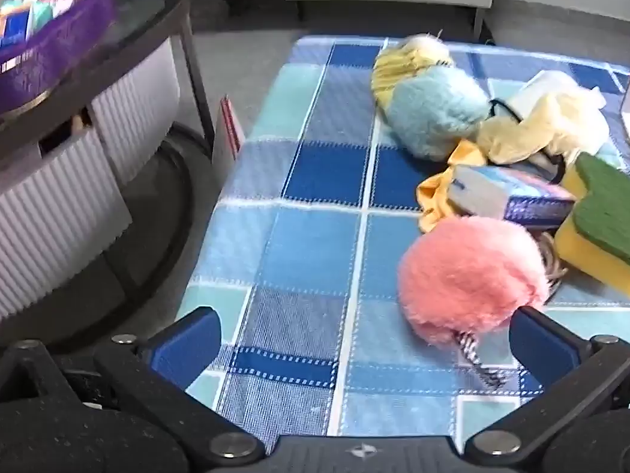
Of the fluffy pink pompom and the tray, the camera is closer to the fluffy pink pompom.
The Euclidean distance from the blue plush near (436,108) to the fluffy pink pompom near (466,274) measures 141 millimeters.
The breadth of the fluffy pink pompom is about 73 millimeters.
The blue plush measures 72 millimeters across.
